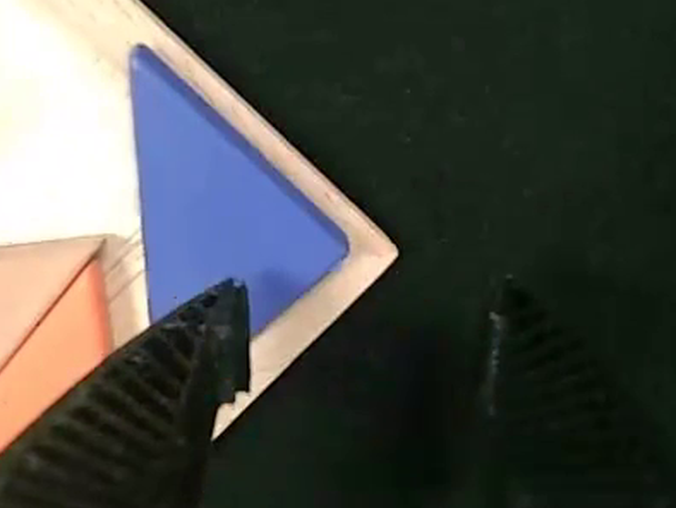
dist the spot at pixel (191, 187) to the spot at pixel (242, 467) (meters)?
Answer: 0.059 meters
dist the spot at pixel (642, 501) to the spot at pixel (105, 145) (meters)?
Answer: 0.098 meters
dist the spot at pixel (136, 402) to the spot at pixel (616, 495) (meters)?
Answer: 0.058 meters
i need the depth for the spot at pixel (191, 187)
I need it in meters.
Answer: 0.137 meters
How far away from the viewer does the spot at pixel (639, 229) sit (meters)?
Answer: 0.160 meters
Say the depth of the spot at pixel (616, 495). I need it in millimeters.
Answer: 88 millimeters
